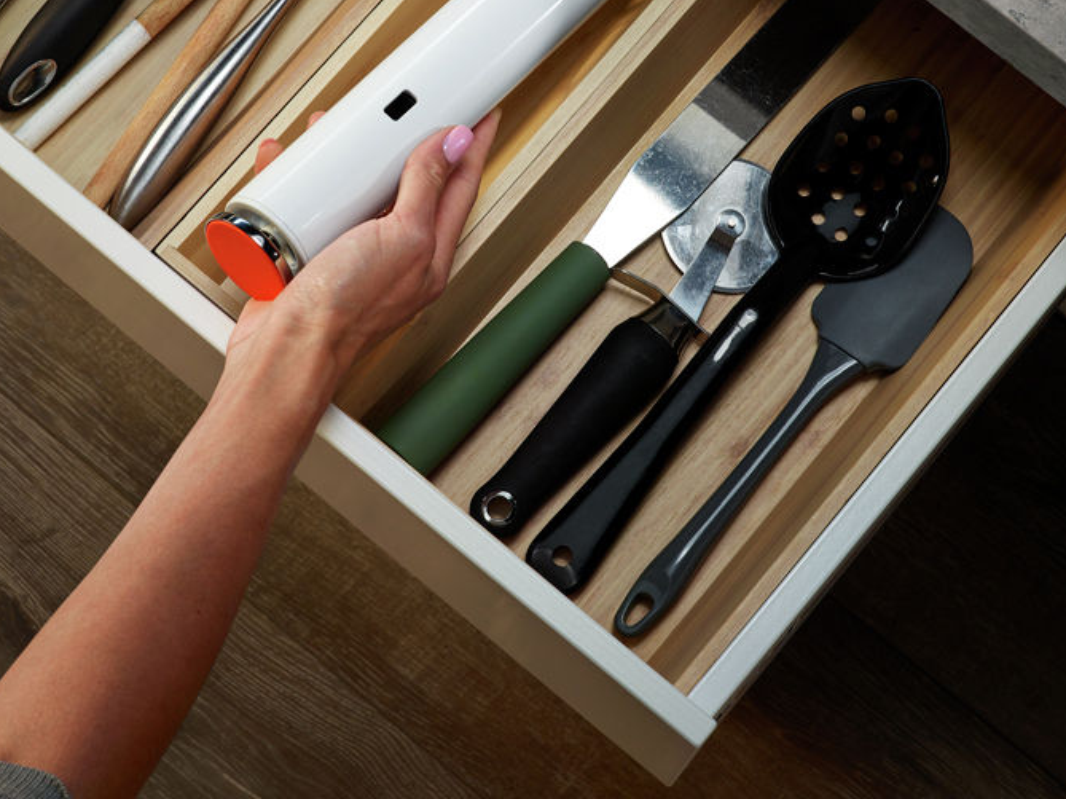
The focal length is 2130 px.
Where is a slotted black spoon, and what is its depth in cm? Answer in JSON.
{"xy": [816, 236], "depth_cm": 107.7}
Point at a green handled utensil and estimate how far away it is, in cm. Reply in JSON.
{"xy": [633, 214], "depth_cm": 109.3}
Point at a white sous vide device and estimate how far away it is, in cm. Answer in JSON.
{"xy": [469, 50], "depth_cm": 103.1}
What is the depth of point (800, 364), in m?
1.078
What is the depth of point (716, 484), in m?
1.066
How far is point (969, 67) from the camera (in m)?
1.099
